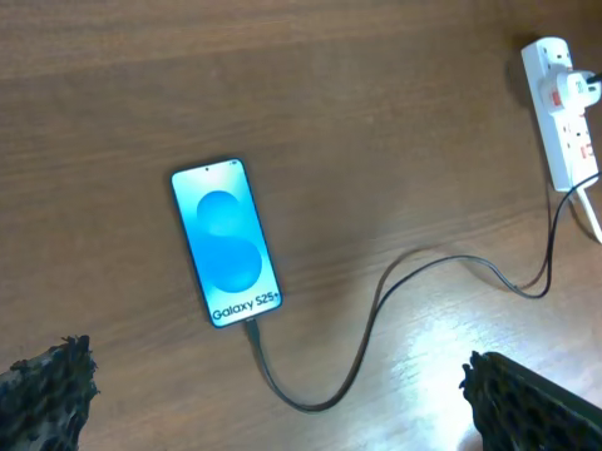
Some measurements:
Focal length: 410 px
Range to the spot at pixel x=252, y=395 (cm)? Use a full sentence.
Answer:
From the viewpoint of this photo, the spot at pixel x=252, y=395 is 40.6 centimeters away.
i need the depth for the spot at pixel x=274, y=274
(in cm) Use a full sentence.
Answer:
The scene depth at the spot at pixel x=274, y=274 is 41.8 centimeters.
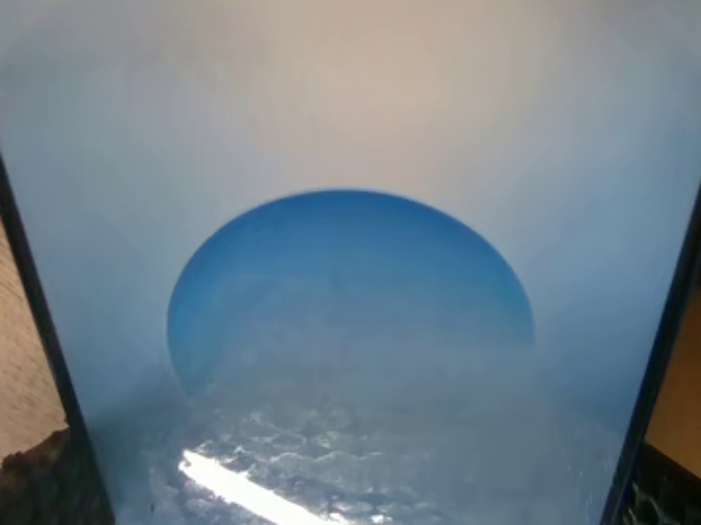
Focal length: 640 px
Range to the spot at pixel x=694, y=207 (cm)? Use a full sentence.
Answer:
From the viewpoint of this photo, the spot at pixel x=694, y=207 is 6.3 centimeters away.
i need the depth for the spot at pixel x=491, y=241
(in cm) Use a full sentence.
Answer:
The scene depth at the spot at pixel x=491, y=241 is 6.7 centimeters.
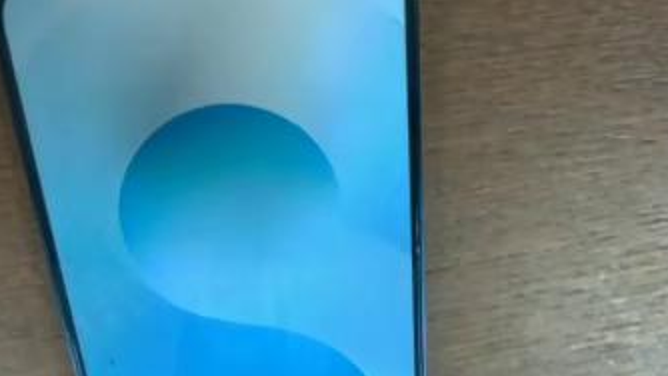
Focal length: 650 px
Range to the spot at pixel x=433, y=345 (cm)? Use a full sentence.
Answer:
From the viewpoint of this photo, the spot at pixel x=433, y=345 is 15.4 centimeters away.
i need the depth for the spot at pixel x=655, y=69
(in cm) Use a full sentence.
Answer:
The scene depth at the spot at pixel x=655, y=69 is 14.1 centimeters.
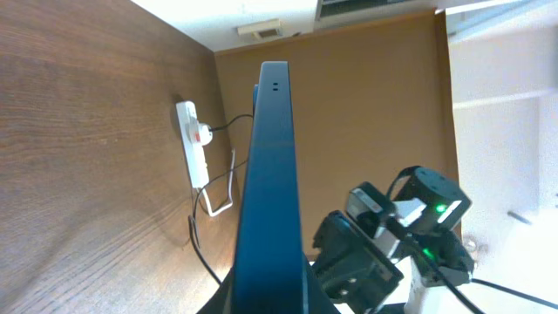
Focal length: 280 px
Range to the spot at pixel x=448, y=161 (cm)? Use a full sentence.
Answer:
From the viewpoint of this photo, the spot at pixel x=448, y=161 is 96.1 centimeters away.
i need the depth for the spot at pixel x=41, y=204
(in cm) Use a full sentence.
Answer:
The scene depth at the spot at pixel x=41, y=204 is 29.7 centimeters.
